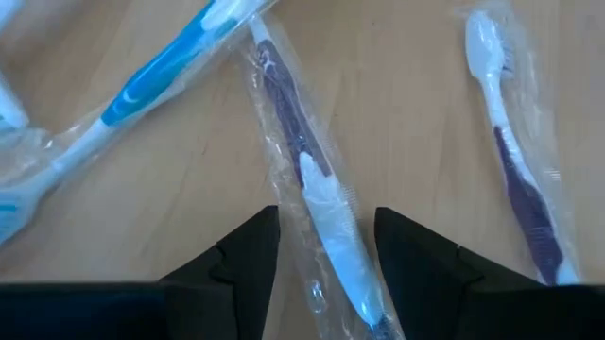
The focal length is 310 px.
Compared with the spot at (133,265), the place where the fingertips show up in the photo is higher.
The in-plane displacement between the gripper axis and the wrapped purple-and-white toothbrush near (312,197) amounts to 7 mm to the left and 8 mm up.
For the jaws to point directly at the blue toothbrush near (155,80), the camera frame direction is up.
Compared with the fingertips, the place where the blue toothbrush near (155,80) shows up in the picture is higher.
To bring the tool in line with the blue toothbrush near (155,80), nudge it left.
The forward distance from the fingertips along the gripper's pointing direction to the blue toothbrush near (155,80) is 13 mm.
